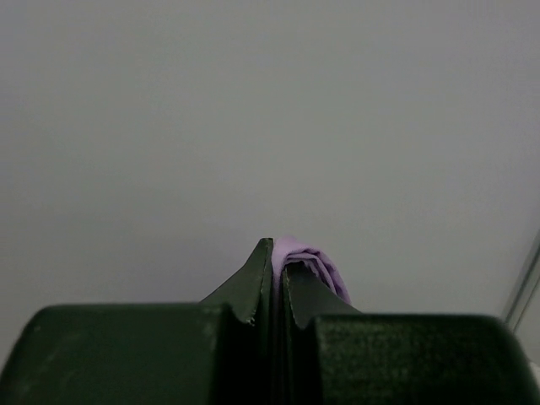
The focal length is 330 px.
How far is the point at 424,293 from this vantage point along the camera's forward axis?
52.8 centimetres

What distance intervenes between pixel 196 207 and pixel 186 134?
0.066 meters

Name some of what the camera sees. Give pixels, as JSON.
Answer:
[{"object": "lilac trousers", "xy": [313, 263]}]

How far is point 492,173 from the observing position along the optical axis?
0.477 meters

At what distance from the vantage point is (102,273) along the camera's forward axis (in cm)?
28.0

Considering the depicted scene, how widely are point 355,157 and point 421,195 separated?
0.434ft

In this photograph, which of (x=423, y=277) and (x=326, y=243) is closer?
(x=326, y=243)

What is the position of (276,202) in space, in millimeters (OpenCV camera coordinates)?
(2, -1, 329)

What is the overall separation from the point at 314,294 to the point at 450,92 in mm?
384

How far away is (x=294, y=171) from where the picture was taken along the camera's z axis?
324 mm

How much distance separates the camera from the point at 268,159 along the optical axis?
30.6 centimetres

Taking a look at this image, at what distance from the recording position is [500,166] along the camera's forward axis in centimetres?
48.0

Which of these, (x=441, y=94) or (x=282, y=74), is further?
(x=441, y=94)

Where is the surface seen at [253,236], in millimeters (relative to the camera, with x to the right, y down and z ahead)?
(-21, 34, 332)

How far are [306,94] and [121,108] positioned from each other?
155 mm

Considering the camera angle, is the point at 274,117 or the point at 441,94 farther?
the point at 441,94

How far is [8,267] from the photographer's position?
0.246 metres

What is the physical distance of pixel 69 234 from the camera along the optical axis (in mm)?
256
